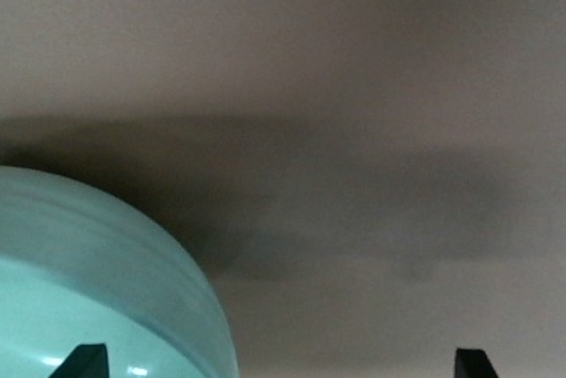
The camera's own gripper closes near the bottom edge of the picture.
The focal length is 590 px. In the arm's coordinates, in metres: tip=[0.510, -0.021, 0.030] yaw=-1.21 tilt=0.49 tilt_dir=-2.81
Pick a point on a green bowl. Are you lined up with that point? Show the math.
Green bowl: at (3, 340)
Spot straight below the gripper: (293, 263)
Offset right in the image ≈ -0.104 m
Offset up in the image ≈ -0.033 m
Image right, in the arm's axes = (cos(yaw), sin(yaw)) = (cos(-1.21), sin(-1.21)) = (0.353, -0.936)
Image up, in the arm's axes = (-sin(yaw), cos(yaw)) = (0.936, 0.353)
Move = offset right * image right + offset up * image up = -0.104 * (0.353, -0.936) + (-0.033) * (0.936, 0.353) = (-0.068, 0.086) m
New position = tip + move = (0.510, -0.021) + (-0.068, 0.086) = (0.442, 0.065) m
Length of the move = sqrt((-0.068)^2 + 0.086^2) = 0.110 m
Lined up (within 0.02 m)? 0.110 >= 0.02, so no
